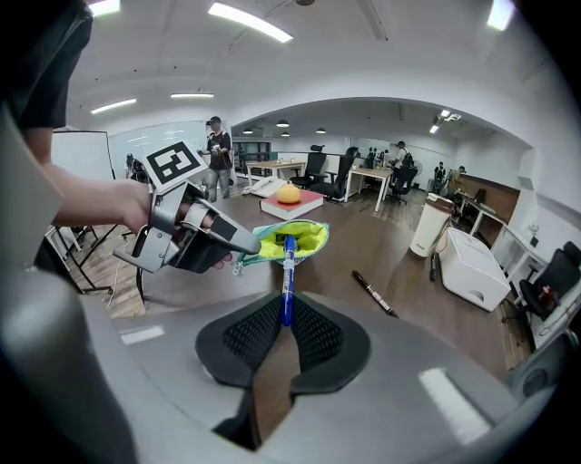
> From the viewpoint of this shot, is point column 274, row 333 under 4 cm away?
no
> Now determine: point column 367, row 150 or point column 290, row 169, which is farther from the camera?
point column 367, row 150
> Based on this photo, what's the distance between point column 210, row 253 and point column 290, row 169 in centimeters? Leave out the unit.
313.1
